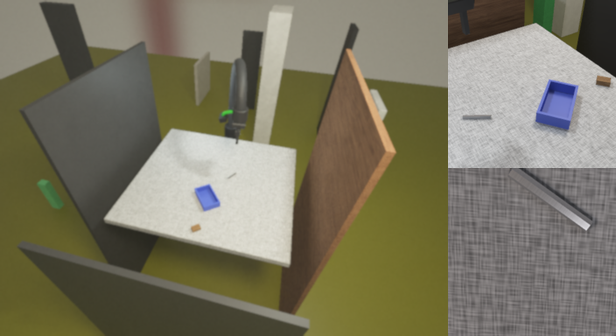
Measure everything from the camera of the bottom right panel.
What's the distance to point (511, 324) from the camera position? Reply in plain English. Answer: Its depth is about 35.9 centimeters.
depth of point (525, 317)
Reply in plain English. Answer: 35.5 centimeters.
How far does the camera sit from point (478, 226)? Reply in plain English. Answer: 33.9 centimeters.
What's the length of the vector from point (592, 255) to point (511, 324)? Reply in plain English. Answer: Close to 9.0 centimeters.
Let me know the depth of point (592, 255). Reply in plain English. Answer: Depth: 32.9 centimeters.
